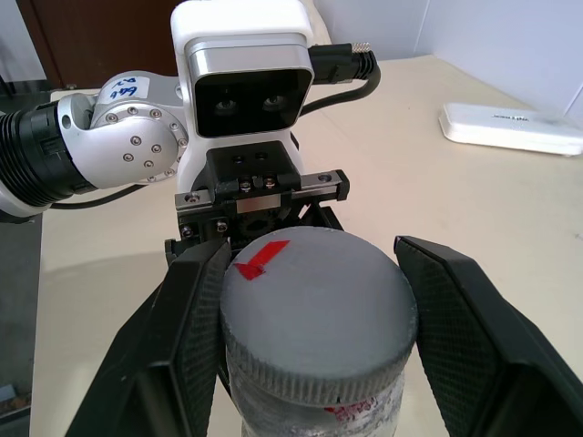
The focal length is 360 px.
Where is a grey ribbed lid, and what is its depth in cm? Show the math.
Position in the image: (310, 301)
Opposite edges: (222, 316), (416, 316)
Size in pixels = 416 - 222 = 194 px
Physical size ~ 4.4 cm
Distance from the camera = focal length * physical size / size in pixels = 360 * 4.4 / 194 = 8.2 cm
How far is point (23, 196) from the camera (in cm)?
21.3
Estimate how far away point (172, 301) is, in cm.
6.9
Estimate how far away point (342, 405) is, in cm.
7.5
